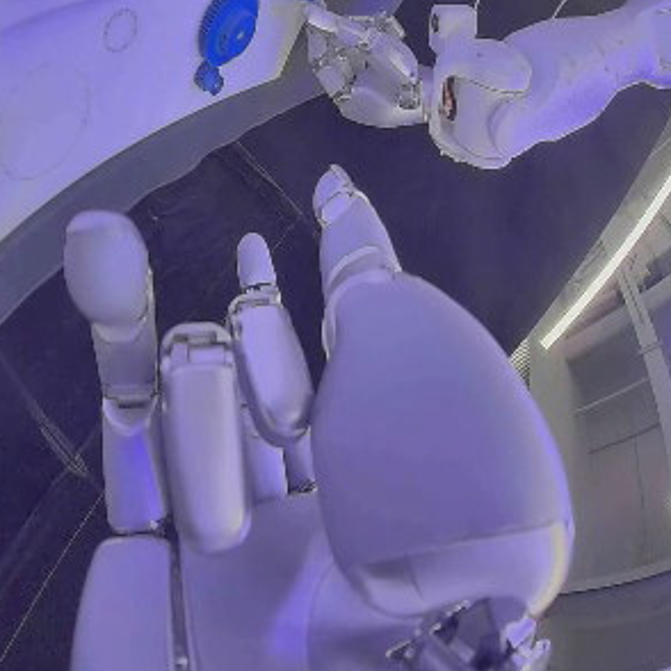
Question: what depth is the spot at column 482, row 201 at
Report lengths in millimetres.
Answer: About 991 millimetres.

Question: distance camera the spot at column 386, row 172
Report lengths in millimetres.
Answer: Looks like 997 millimetres.

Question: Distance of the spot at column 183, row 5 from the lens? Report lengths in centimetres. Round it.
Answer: Estimated at 15 centimetres.

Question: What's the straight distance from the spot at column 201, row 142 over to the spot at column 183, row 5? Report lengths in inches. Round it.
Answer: Roughly 7 inches.

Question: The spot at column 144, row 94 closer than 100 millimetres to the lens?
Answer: No.

